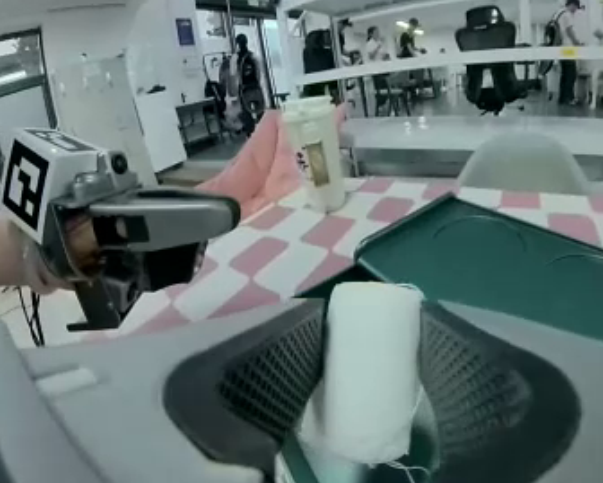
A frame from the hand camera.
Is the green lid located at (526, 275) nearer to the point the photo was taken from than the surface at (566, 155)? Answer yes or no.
yes
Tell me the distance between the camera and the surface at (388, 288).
11.1 centimeters
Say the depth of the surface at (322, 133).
39.5 centimeters
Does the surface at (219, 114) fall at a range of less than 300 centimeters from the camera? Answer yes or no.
no
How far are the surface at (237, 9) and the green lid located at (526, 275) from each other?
620.7 centimeters
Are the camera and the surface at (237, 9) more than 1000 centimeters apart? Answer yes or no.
no
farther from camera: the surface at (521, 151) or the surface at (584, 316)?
the surface at (521, 151)
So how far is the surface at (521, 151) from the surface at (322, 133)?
51.8 centimeters
